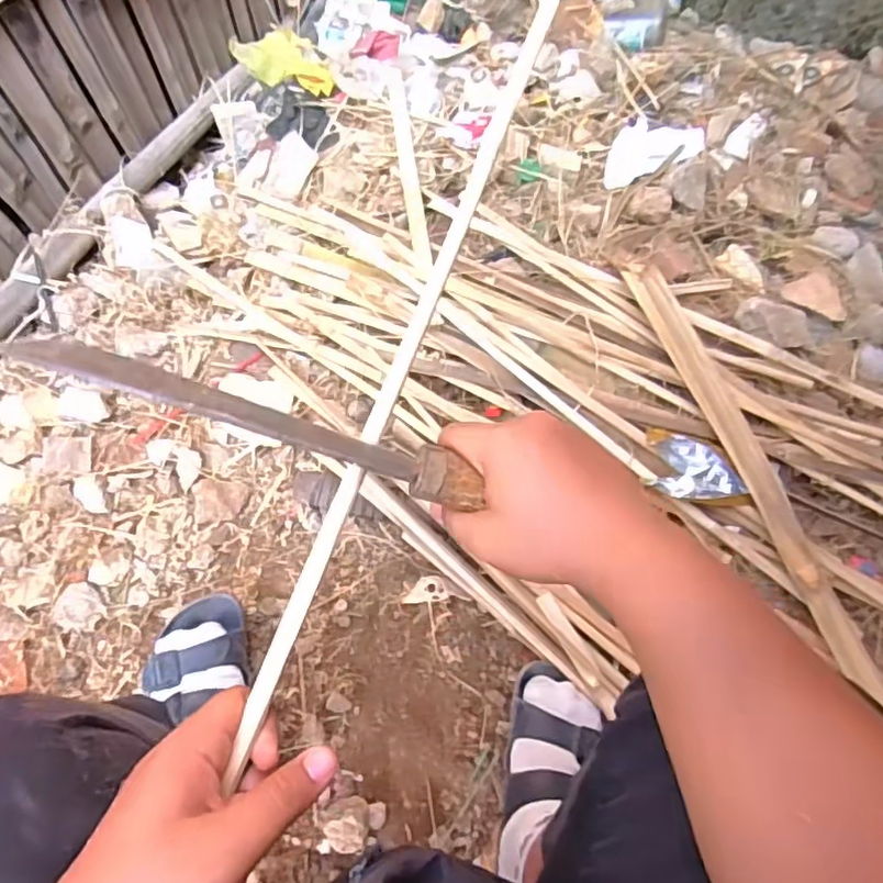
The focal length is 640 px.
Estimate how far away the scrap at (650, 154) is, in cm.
106.7
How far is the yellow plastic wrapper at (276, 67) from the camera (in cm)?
114.2
